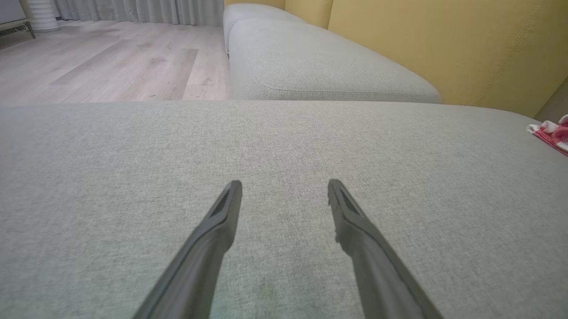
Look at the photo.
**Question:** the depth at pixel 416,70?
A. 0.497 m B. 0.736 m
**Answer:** B.

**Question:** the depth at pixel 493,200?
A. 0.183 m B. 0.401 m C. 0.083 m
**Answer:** A.

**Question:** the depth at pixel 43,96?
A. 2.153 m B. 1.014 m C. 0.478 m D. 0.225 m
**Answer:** B.

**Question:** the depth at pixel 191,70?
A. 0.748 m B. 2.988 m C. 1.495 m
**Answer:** C.

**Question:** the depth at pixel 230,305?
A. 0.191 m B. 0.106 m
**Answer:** B.

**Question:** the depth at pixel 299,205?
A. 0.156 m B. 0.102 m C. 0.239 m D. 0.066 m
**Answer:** A.

